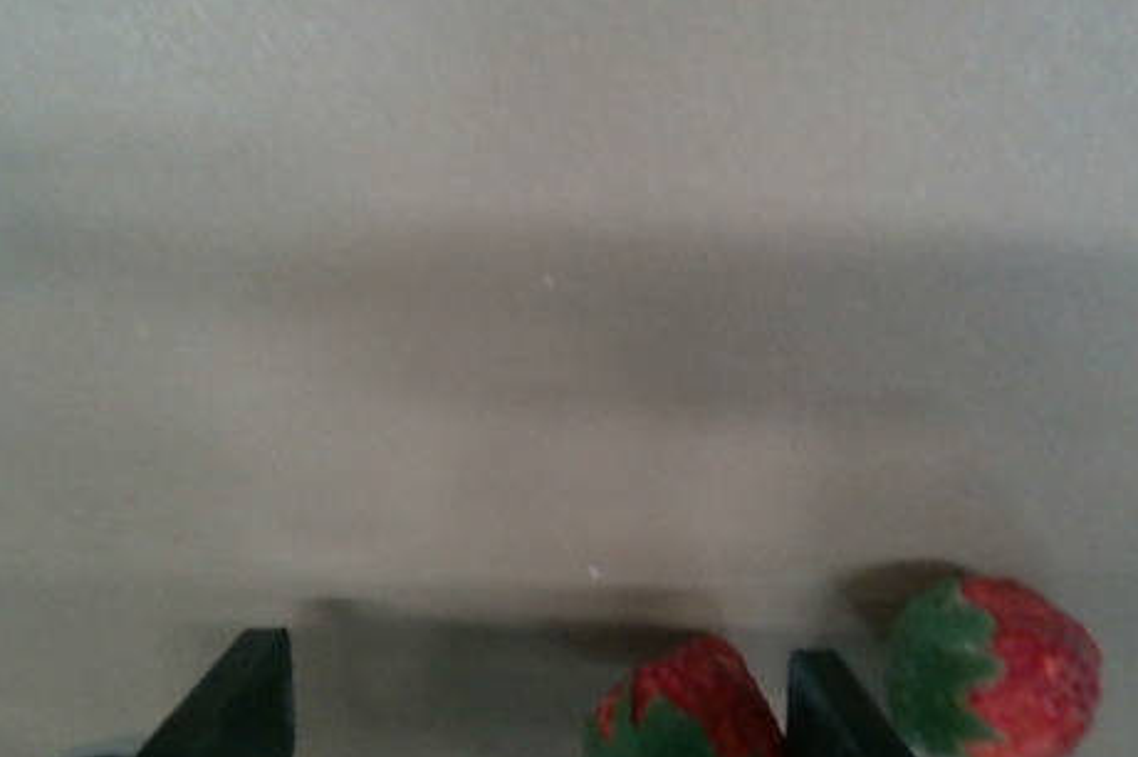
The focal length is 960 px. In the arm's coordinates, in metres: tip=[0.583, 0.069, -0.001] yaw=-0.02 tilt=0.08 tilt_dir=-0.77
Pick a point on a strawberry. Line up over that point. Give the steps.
Strawberry: pixel (681, 748)
Going straight down, the gripper lands at: (551, 658)
Offset right in the image ~ 0.019 m
Offset up in the image ~ 0.000 m
Image right, in the arm's axes = (cos(yaw), sin(yaw)) = (cos(-0.02), sin(-0.02)) = (1.000, -0.020)
Image up, in the arm's axes = (-sin(yaw), cos(yaw)) = (0.020, 1.000)
Move = offset right * image right + offset up * image up = 0.019 * (1.000, -0.020) + 0.000 * (0.020, 1.000) = (0.019, 0.000) m
Target = tip + move = (0.583, 0.069) + (0.019, 0.000) = (0.602, 0.069) m
Distance to move = sqrt(0.019**2 + 0.000**2) = 0.019 m
Lined up to begin with (within 0.02 m)? 0.019 < 0.02, so yes
